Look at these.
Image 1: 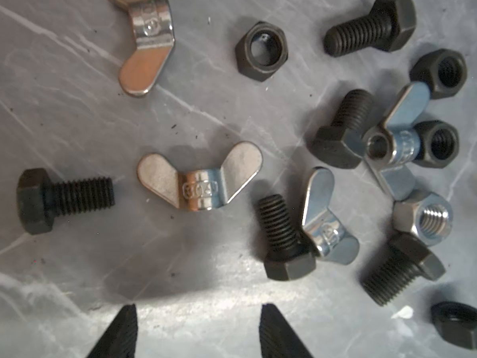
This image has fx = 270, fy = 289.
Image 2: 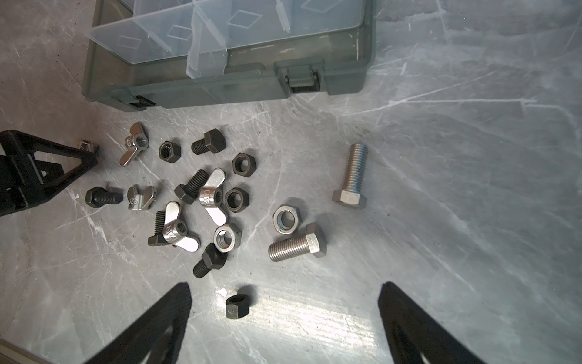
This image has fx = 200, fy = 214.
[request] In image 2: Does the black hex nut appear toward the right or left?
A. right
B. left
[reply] B. left
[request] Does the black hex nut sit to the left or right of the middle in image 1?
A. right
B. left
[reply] A. right
